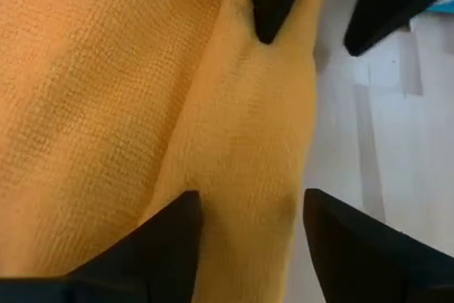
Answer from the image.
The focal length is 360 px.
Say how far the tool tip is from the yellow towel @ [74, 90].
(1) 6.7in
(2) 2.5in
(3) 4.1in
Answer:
2
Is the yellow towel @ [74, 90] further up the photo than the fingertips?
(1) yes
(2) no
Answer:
1
